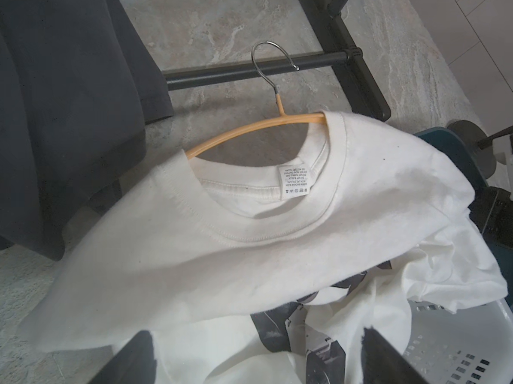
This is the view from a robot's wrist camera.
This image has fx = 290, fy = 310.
(1) Left or right of the gripper: the white t-shirt at column 283, row 244? Tell me briefly.
Solution: For the white t-shirt at column 283, row 244, it's right.
(2) how far forward along the tool axis is the white t-shirt at column 283, row 244 relative to the finger tips
Report lengths in mm. Tell me briefly.
Solution: About 114 mm, forward only.
